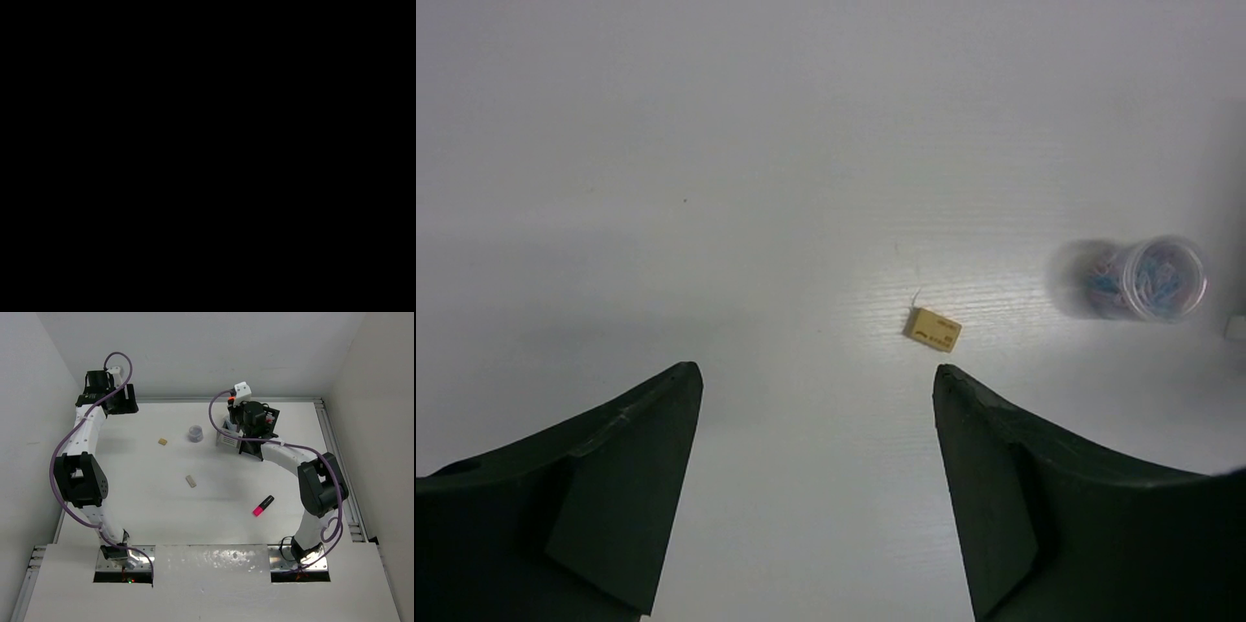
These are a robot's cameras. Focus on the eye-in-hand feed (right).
<question>Given the gripper's current pointing direction, how far ahead of the fingertips is the beige eraser at (934,330) (mm)? Answer in JSON.</question>
<answer>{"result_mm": 134}</answer>
<question>Does the beige eraser at (934,330) appear on the right-hand side relative to the gripper? Answer in JSON.</question>
<answer>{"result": true}</answer>
